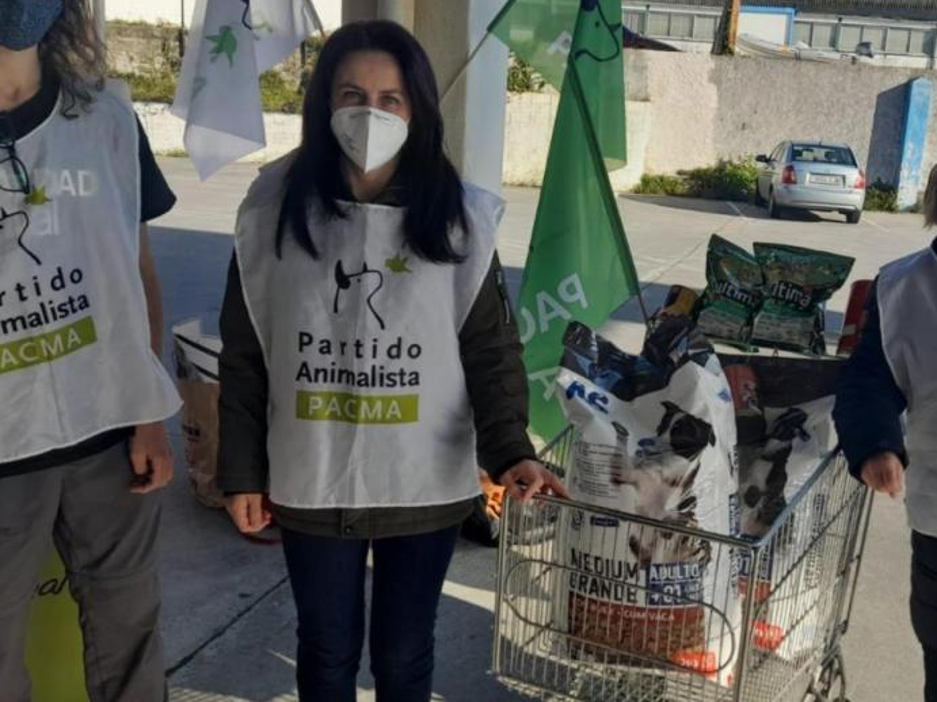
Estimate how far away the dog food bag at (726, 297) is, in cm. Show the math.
Edge pixels: (737, 245), (724, 342)
Real size ≈ 30.1 cm
Size in the image = √((737 - 724)² + (342 - 245)²) = 98 px
Focal length ≈ 980 px
Depth = focal length · real size / size in the image = 980 · 30.1 / 98 = 301.0 cm
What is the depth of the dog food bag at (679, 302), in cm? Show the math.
Edge pixels: (658, 314), (700, 292)
Real size ≈ 15.2 cm
Size in the image = √((700 - 658)² + (314 - 292)²) = 47 px
Depth = focal length · real size / size in the image = 980 · 15.2 / 47 = 316.9 cm
